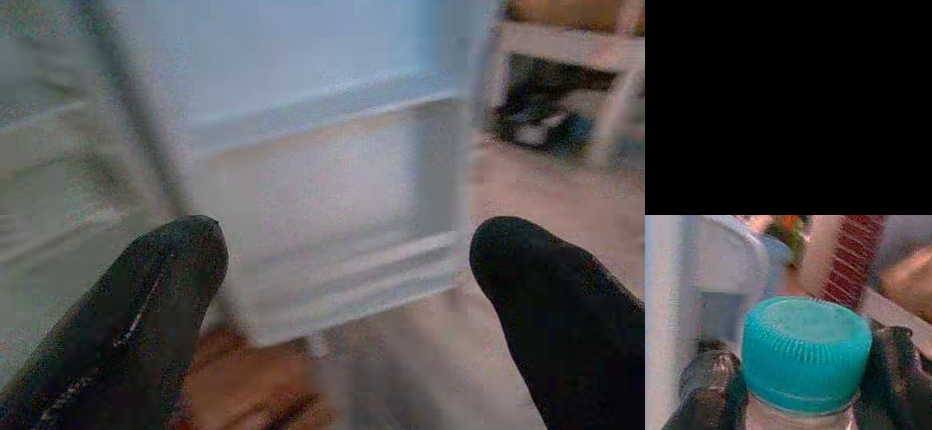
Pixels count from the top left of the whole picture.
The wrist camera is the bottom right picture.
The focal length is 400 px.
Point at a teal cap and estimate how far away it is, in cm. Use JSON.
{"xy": [805, 354], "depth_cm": 8.0}
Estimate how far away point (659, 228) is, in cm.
40.6
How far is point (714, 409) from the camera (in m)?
0.071
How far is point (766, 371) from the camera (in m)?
0.085
